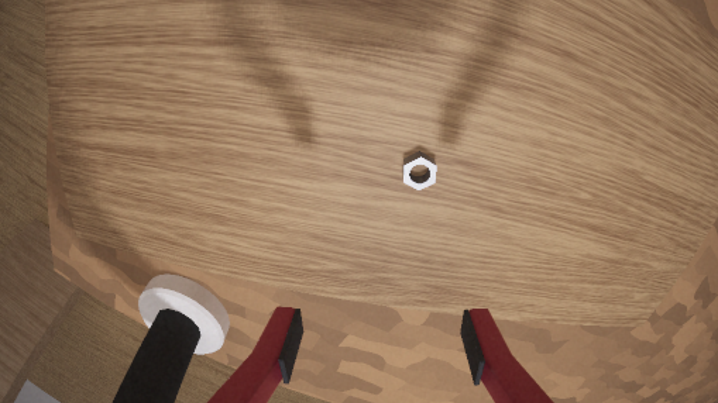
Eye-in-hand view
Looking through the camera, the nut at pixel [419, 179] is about 8.5in away.
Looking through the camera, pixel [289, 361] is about 4.5in away.
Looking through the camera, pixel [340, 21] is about 6.9in away.
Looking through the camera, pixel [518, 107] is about 7.6in away.
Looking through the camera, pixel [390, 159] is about 8.5in away.
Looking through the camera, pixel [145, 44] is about 7.2in away.
